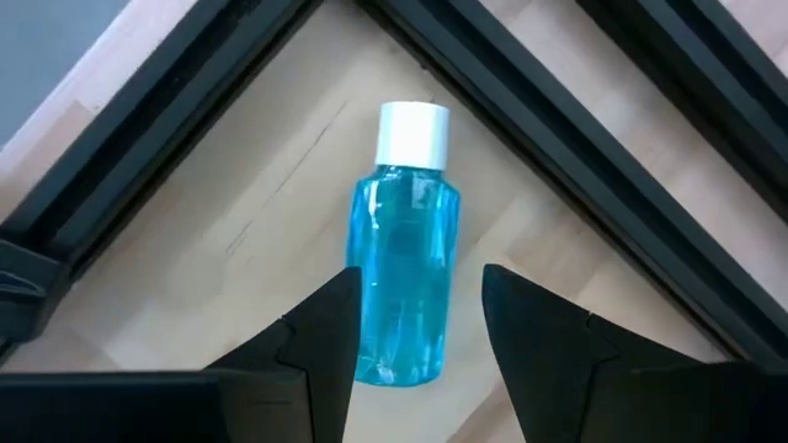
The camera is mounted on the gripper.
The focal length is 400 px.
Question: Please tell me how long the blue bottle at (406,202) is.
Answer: 88 mm

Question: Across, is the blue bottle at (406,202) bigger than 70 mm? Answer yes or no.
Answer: No

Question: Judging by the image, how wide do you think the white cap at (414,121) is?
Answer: 21 mm

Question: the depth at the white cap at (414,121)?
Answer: 123 mm

